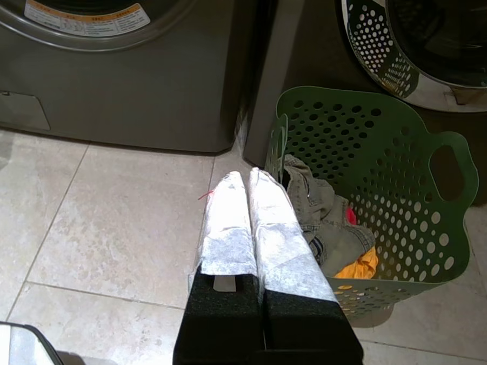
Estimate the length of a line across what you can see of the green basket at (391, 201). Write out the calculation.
Real size ≈ 39.4 cm
Endpoints: (330, 89), (437, 285)
Size in the image = √((437 − 330)² + (285 − 89)²) = 223 px
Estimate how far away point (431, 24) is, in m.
0.610
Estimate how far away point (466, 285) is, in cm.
82.5
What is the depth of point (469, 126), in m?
0.707
